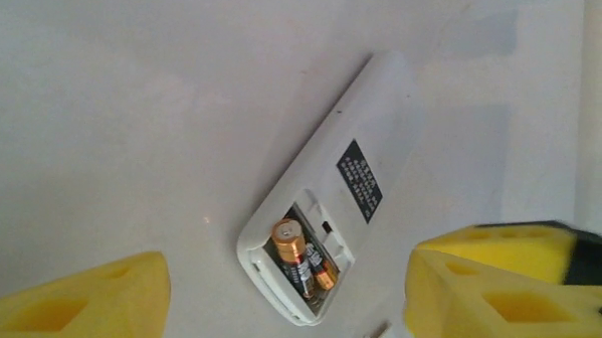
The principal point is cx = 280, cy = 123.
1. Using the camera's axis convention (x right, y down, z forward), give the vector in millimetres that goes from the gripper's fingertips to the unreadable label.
(33, -10, 77)
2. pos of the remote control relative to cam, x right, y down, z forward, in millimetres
(31, 0, 167)
